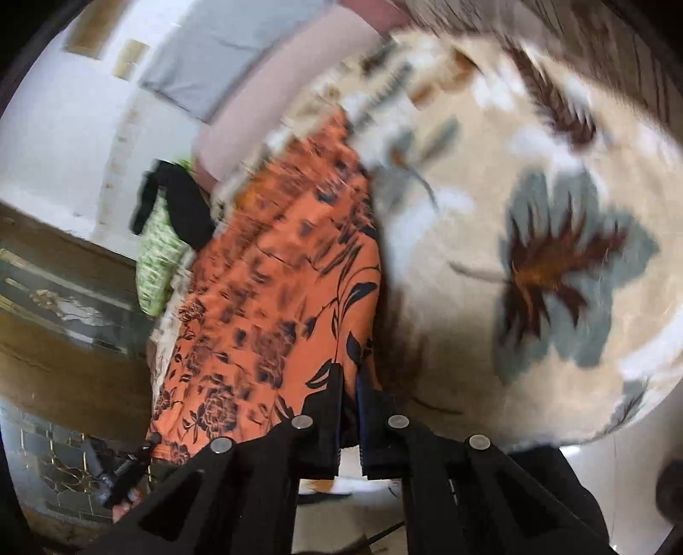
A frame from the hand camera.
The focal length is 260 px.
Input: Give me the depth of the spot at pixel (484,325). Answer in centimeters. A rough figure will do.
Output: Looks like 15 cm.
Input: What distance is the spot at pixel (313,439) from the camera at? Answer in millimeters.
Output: It's 74 mm away.
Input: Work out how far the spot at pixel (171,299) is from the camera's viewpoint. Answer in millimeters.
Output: About 788 mm.
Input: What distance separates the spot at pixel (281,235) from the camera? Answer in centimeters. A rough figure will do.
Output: Looks like 34 cm.
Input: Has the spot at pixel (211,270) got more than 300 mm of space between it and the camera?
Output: Yes.
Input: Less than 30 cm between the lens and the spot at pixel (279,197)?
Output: No.
